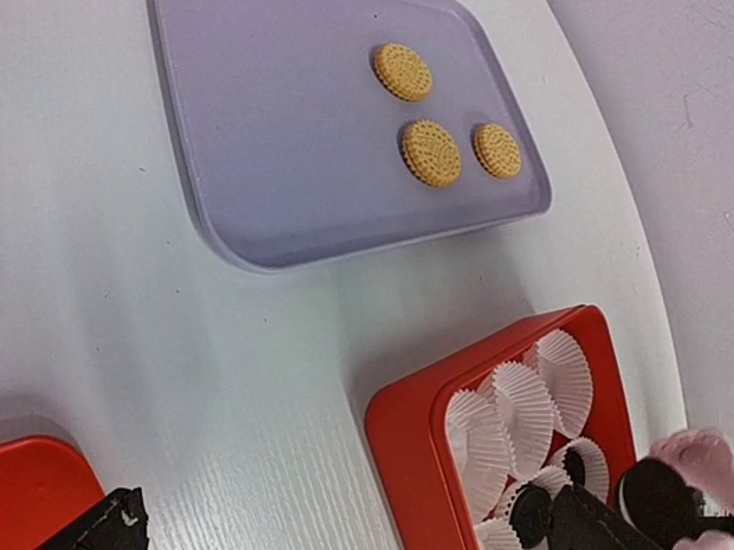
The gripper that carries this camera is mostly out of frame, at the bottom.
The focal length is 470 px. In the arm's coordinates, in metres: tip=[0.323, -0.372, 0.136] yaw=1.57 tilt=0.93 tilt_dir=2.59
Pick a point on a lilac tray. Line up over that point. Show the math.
Lilac tray: at (285, 120)
Where the gripper would land: (186, 469)
Error right in the image ≈ 0.036 m
Error up in the image ≈ 0.190 m
Image right, in the arm's axes = (cos(yaw), sin(yaw)) = (cos(1.57), sin(1.57)) = (0.001, 1.000)
Image up, in the arm's axes = (-sin(yaw), cos(yaw)) = (-1.000, 0.001)
Move = error right · image right + error up · image up = 0.036 · (0.001, 1.000) + 0.190 · (-1.000, 0.001) = (-0.190, 0.036) m
New position = tip + move = (0.323, -0.372) + (-0.190, 0.036) = (0.133, -0.336) m
Distance to move = √((-0.190)² + 0.036²) = 0.193 m
Lined up before moving (within 0.02 m)? 0.193 ≥ 0.02, so no
